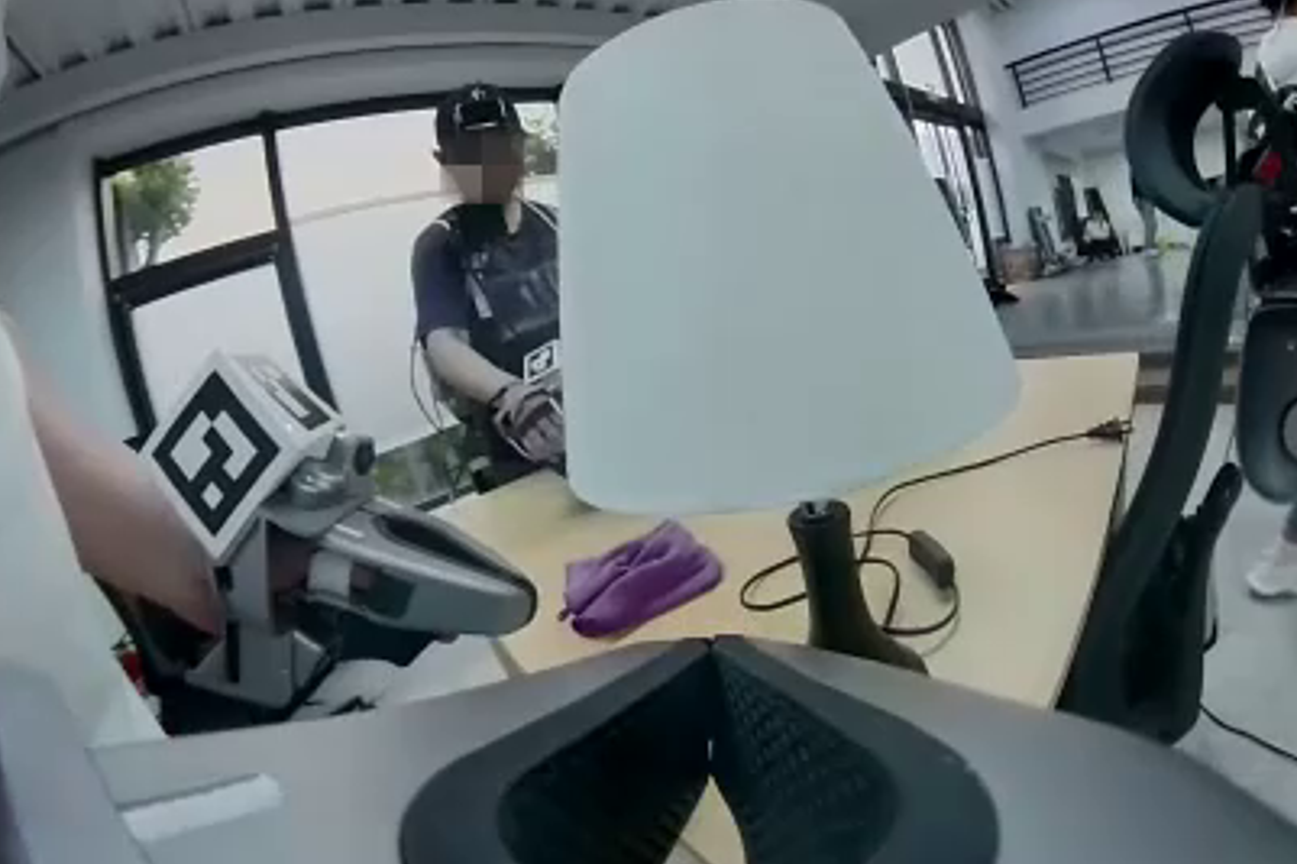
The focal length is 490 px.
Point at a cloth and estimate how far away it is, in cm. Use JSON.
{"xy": [638, 574], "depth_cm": 41.9}
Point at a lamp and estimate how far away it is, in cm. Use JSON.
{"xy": [771, 263], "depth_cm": 14.1}
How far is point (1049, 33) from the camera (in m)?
4.587
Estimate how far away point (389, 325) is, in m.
2.185
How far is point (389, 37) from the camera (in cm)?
174.7
